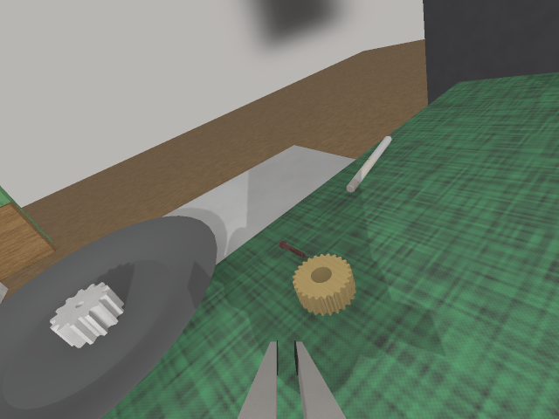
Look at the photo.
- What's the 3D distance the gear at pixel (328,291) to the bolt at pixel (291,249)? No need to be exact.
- I get 7 cm.
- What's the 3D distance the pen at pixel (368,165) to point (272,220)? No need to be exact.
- I get 12 cm.
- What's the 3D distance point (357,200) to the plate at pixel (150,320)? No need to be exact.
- I get 20 cm.
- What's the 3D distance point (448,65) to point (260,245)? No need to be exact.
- I get 169 cm.
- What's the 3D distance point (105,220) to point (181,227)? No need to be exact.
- I get 237 cm.
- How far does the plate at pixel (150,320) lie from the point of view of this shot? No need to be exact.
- I'd estimate 21 cm.
